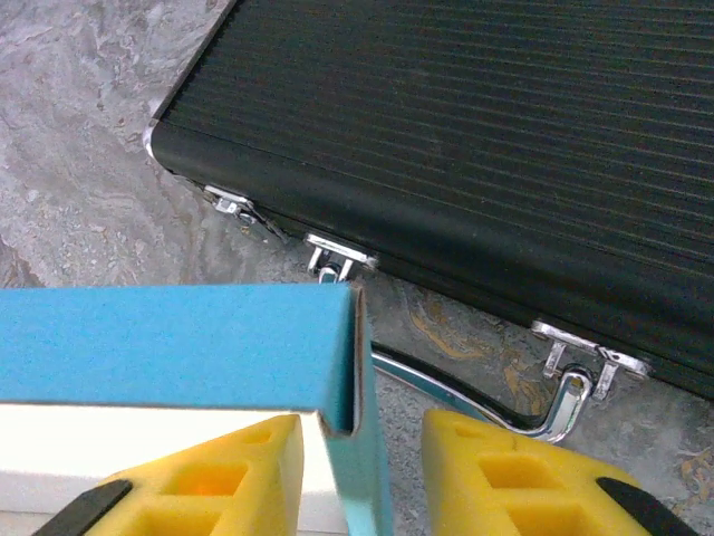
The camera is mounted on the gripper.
Input: With pixel x growing to the right, is the x of the chrome latch at (x=616, y=360) minus the x of the metal latch at (x=229, y=203) negative or positive?
Output: Positive.
Input: If a scanner read the photo column by column starting from the right, which would it reach first: the metal latch at (x=229, y=203) or the chrome latch at (x=616, y=360)?
Output: The chrome latch.
Input: When handing tools across in bottom-to-top image order, which of the metal latch at (x=229, y=203) or the chrome latch at (x=616, y=360) passes over first?
Output: The chrome latch.
Input: Someone directly in front of the camera, looking back at it, wants to face the paper box at (x=125, y=376). Should they turn left or right?
Output: Right.
